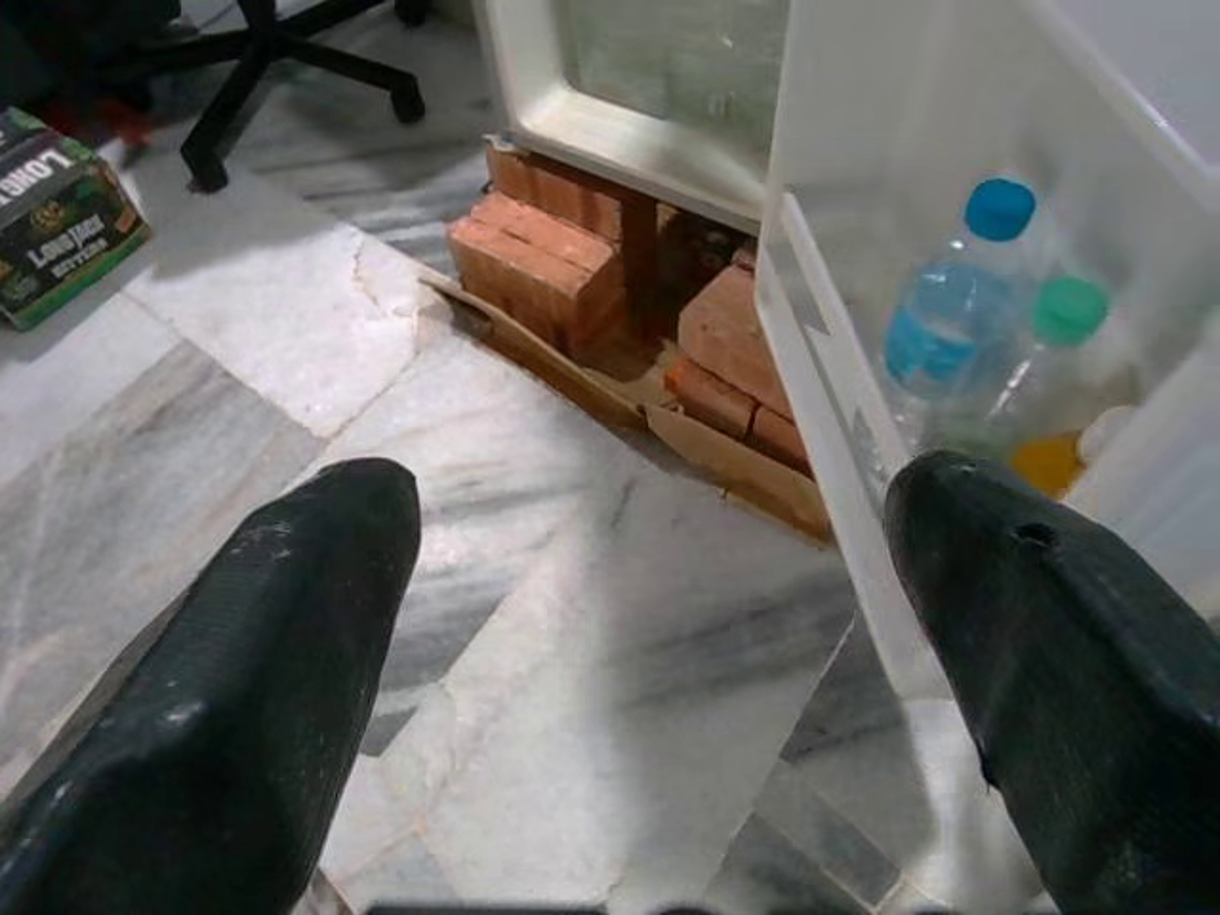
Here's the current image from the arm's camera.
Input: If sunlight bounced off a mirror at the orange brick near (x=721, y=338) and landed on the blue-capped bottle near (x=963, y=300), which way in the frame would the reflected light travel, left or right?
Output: right
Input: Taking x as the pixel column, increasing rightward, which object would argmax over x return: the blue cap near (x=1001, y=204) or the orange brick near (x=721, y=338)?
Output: the blue cap
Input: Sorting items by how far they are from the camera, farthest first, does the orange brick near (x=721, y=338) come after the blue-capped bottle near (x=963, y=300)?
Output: no
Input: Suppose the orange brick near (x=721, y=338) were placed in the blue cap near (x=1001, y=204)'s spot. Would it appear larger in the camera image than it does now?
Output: yes
